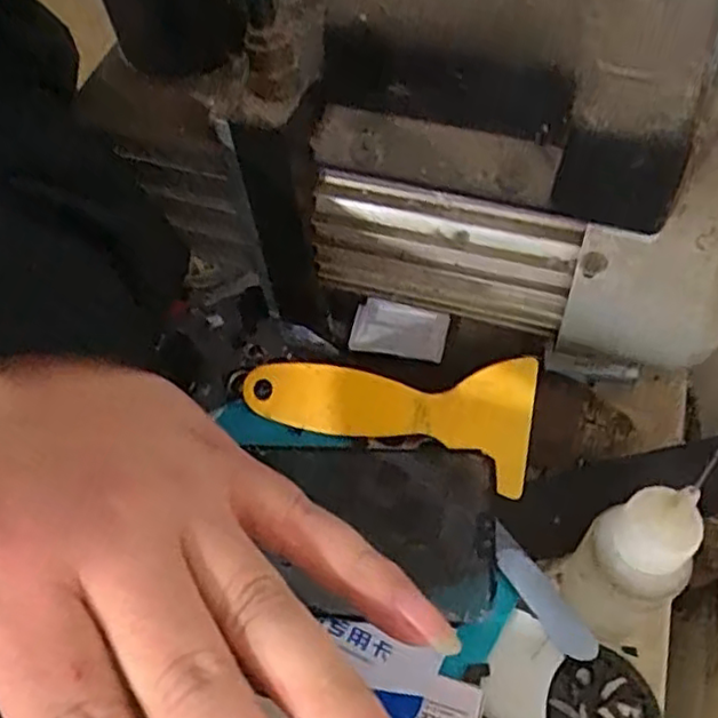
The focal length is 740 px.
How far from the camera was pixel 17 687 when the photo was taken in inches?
5.91

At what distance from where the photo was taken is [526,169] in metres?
0.254

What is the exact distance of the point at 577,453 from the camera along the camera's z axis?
12.53 inches

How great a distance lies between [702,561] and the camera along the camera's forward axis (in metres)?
0.390

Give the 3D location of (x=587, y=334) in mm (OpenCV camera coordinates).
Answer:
(89, -10, 287)

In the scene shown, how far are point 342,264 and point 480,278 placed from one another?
0.059 meters

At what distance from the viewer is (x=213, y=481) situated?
191 millimetres

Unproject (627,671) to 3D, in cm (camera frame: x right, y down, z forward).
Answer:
(10.4, 12.2, 28.7)

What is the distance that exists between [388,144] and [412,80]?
2.4 centimetres

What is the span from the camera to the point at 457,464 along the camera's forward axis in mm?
317

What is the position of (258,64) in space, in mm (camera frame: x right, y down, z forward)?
(-34, -101, 253)

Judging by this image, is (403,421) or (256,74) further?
(403,421)

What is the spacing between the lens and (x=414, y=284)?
0.306 meters

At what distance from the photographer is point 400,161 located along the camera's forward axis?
26.9 cm

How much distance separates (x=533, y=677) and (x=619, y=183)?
0.186 metres

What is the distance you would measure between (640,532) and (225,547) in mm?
139

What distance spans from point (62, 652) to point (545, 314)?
21.0 cm

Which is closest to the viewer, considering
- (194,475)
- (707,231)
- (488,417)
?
(194,475)

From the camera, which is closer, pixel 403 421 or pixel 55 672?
pixel 55 672

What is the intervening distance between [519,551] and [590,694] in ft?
0.191

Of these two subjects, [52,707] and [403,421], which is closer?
[52,707]

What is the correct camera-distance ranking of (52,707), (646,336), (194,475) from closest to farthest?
(52,707) < (194,475) < (646,336)

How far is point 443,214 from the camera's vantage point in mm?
277
